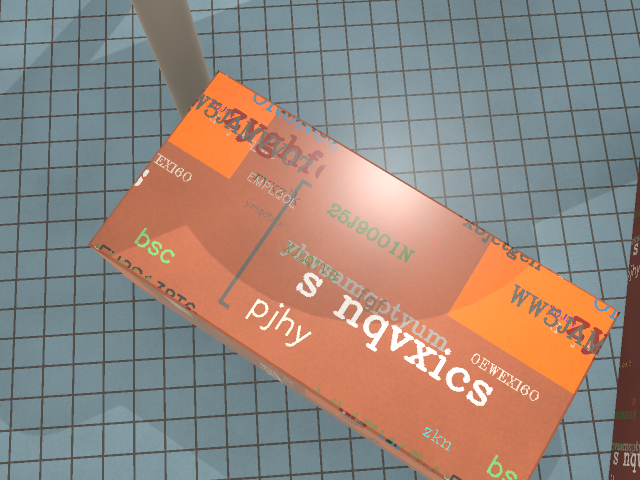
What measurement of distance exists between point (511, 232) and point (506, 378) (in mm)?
97

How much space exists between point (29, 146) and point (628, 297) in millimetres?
235

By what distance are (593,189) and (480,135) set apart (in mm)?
48

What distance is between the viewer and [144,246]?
20.2 centimetres

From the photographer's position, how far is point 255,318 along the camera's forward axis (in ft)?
0.648

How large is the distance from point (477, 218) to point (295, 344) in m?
0.114

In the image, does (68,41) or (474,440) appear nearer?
(474,440)

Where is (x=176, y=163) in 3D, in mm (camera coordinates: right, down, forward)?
(-41, -22, 208)

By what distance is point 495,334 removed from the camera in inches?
7.75

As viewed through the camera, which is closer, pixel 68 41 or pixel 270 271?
pixel 270 271

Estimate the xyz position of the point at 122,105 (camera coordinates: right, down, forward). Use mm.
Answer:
(-79, -53, 291)

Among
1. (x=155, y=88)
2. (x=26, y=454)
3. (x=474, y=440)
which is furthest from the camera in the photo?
(x=155, y=88)

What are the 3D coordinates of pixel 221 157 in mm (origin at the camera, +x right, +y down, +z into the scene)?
(-28, -24, 209)

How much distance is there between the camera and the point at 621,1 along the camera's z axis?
0.305 metres

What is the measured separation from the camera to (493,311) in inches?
7.81

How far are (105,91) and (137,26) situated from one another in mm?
31

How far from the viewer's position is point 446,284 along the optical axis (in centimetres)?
20.0

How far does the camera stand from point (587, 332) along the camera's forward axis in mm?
197

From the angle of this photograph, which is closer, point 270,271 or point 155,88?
point 270,271

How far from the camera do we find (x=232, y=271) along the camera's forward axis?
0.658 feet

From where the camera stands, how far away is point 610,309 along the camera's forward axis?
0.199 meters

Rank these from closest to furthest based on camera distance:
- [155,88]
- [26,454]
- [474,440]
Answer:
[474,440], [26,454], [155,88]

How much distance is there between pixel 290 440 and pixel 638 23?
21.9 centimetres
